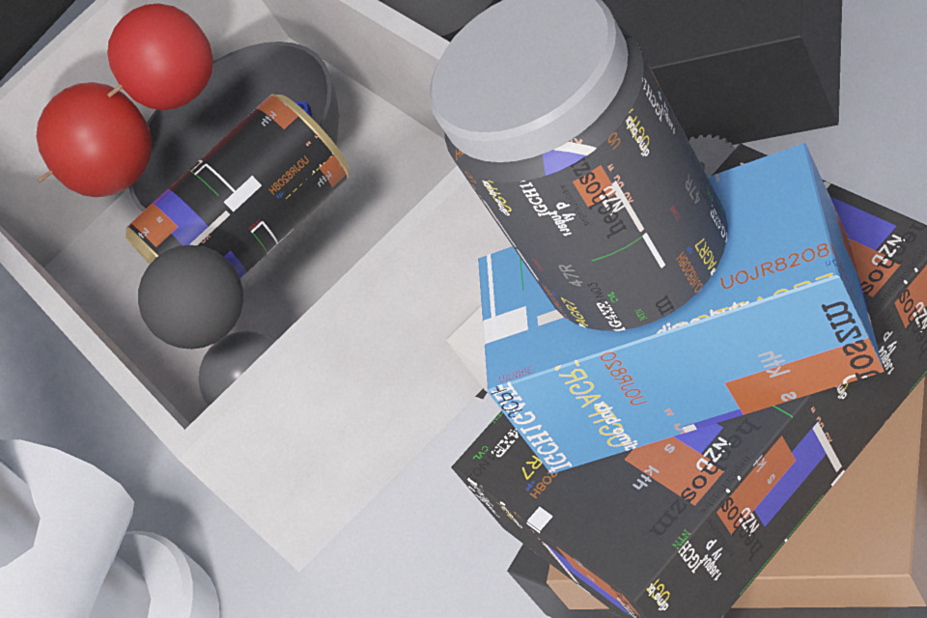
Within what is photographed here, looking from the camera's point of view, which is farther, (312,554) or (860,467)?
(312,554)

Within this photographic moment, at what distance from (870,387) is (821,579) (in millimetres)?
80

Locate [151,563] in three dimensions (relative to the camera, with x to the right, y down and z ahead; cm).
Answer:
(-16.9, 13.8, 92.5)

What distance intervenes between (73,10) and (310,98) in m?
0.343

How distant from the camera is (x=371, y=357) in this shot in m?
0.882

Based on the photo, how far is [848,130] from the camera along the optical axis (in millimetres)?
935

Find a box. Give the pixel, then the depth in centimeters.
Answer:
(700,352), 63.9 centimeters

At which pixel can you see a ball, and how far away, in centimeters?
(190, 296), 90.2 centimeters

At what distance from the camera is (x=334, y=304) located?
853 millimetres

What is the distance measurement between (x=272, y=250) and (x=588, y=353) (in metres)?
0.478

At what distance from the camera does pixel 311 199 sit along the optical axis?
981 millimetres

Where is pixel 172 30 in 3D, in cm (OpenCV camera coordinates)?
(-17.6, -16.9, 103.3)

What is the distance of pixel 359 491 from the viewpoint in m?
0.921

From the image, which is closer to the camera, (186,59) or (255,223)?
(255,223)

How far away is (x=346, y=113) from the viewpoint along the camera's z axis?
1.132 meters

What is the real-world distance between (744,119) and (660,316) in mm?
349

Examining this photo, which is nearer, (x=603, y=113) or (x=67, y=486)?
(x=603, y=113)

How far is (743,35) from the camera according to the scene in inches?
35.73

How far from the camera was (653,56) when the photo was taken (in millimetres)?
929
